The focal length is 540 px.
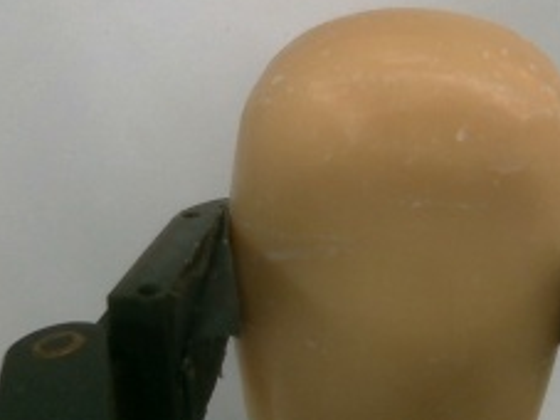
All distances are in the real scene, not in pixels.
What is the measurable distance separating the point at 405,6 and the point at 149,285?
0.120 metres

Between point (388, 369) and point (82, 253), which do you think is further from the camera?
point (82, 253)

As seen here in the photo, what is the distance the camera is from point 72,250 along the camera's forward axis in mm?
160

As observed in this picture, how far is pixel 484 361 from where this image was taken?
0.269ft

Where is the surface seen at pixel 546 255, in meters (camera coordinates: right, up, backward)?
(0.041, -0.007, -0.079)

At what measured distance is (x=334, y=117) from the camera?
0.246 ft

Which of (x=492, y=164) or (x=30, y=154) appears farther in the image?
(x=30, y=154)

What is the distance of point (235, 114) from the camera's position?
15.6 cm

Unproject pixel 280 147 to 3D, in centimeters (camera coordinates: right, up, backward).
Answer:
(0.0, 0.9, -7.9)

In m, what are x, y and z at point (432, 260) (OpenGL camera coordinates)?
(0.023, -0.007, -0.078)

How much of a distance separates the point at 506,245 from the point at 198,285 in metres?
0.046

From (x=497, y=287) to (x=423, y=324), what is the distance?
0.013 metres

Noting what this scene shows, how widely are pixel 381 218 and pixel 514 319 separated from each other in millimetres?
27

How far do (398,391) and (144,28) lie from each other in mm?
122

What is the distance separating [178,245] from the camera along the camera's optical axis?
0.083 metres

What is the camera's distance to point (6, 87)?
0.519 ft

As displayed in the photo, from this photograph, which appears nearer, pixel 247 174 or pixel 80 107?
pixel 247 174

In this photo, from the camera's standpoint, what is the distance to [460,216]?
0.247 feet

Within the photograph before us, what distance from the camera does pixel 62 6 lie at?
0.157m

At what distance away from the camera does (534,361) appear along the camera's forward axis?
0.278 ft

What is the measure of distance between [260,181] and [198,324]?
0.076 feet
